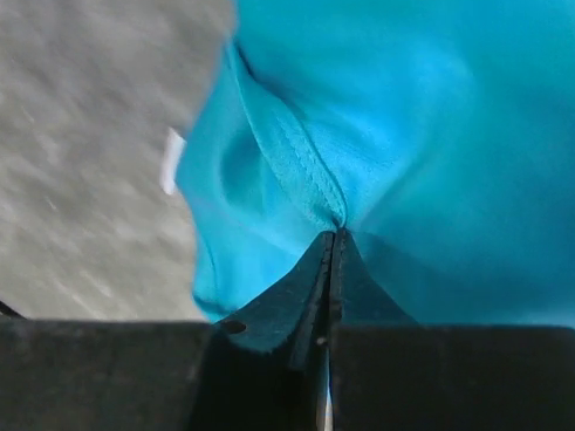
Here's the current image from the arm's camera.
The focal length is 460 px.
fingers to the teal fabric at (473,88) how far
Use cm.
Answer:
7.0 cm
